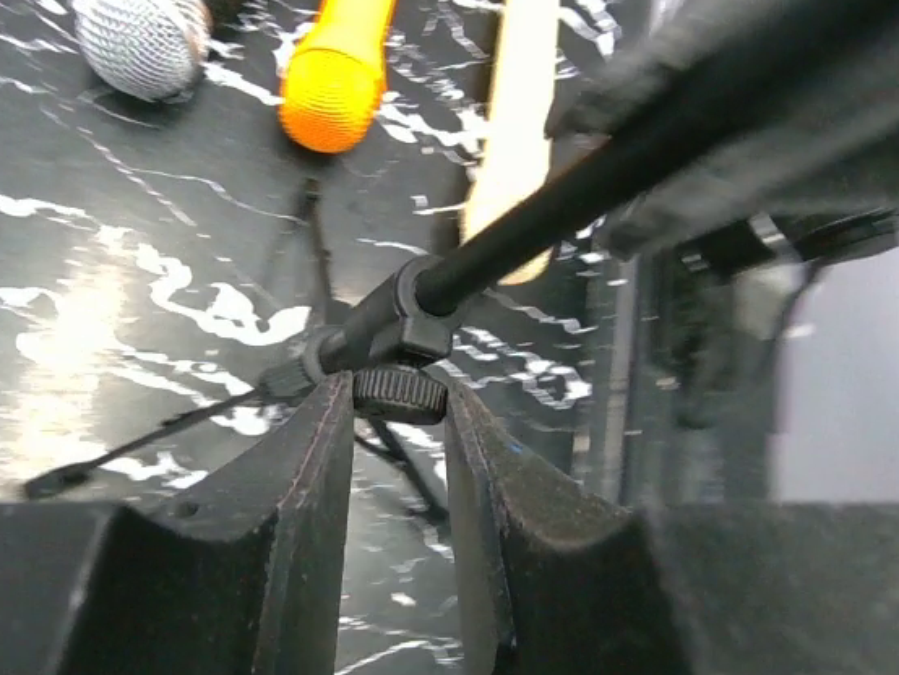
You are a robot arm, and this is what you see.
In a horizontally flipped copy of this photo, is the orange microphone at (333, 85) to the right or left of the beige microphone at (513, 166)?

right

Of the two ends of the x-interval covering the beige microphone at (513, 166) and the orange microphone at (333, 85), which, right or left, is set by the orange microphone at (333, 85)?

left

